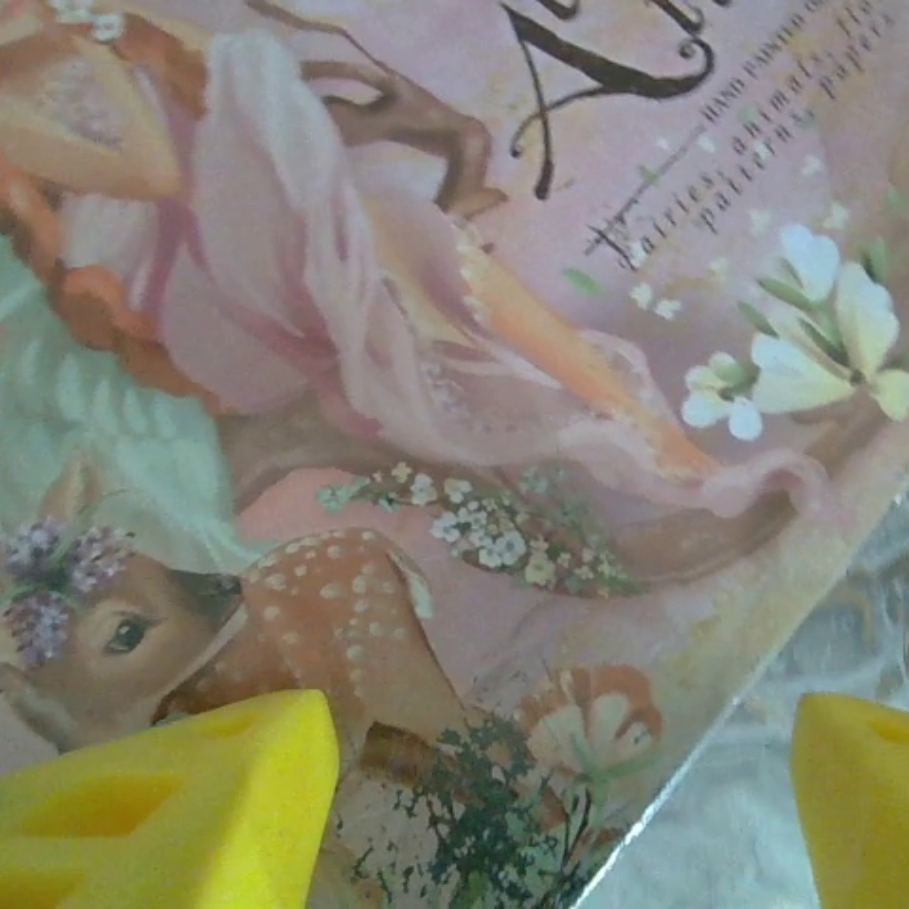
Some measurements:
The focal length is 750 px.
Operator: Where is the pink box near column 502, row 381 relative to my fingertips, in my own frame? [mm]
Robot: Roughly 8 mm left, 37 mm up and 26 mm forward.
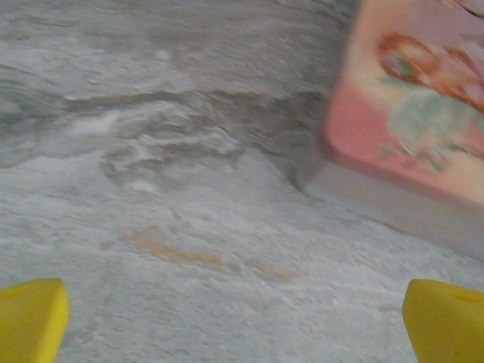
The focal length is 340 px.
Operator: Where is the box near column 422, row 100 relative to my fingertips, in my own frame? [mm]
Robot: Roughly 102 mm right, 26 mm up and 116 mm forward.
